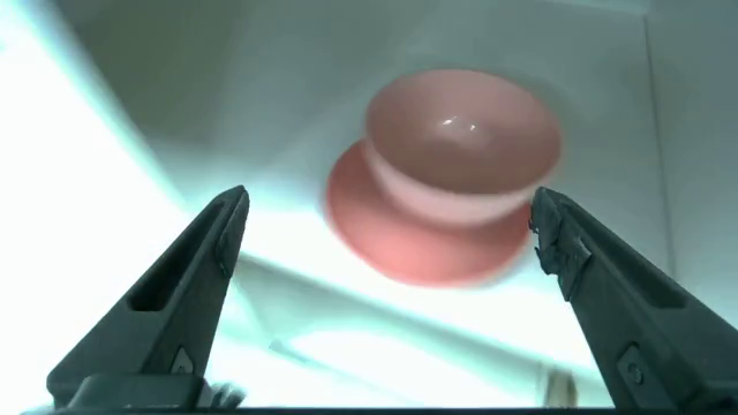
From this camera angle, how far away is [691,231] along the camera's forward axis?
0.843ft

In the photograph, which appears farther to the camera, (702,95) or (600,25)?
(600,25)

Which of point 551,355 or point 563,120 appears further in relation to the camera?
point 563,120

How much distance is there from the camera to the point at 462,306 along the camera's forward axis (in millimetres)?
258

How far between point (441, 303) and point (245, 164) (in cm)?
20.9

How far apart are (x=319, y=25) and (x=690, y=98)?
0.383m

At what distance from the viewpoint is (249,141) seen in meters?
0.353

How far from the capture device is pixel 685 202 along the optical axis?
273mm

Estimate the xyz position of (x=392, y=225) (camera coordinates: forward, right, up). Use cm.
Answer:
(28.2, 1.8, -1.5)

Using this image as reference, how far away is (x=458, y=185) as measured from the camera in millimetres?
292

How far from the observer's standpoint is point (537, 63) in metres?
0.391

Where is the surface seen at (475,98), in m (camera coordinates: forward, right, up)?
(0.298, 0.085, 0.086)

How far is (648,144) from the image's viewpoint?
32.3 cm

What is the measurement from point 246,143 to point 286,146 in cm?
4.0

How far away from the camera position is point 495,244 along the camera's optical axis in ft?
0.868

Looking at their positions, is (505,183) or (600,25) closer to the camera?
(505,183)

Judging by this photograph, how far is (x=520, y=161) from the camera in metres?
0.278

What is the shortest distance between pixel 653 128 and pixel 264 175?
352mm

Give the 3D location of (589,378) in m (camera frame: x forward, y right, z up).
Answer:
(0.232, 0.139, -0.110)

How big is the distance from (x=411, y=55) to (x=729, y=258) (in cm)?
32.4

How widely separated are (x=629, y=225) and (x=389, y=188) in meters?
0.186
